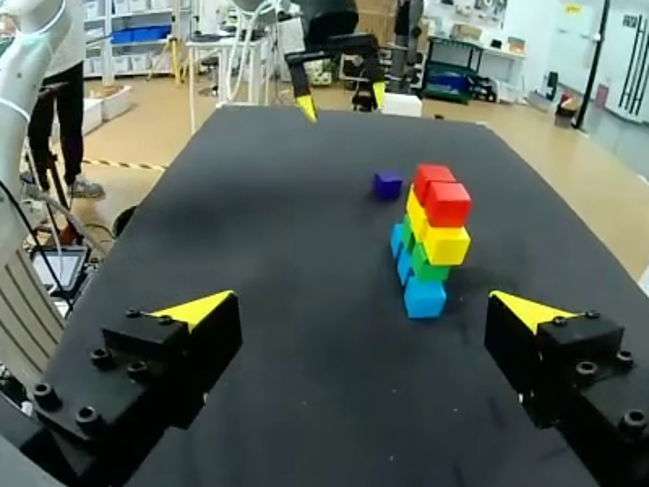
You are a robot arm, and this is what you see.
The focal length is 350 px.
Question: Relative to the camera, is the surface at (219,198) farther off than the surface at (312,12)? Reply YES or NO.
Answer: YES

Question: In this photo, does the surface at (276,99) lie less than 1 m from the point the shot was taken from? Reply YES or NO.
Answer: NO

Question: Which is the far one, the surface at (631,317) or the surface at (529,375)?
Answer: the surface at (631,317)

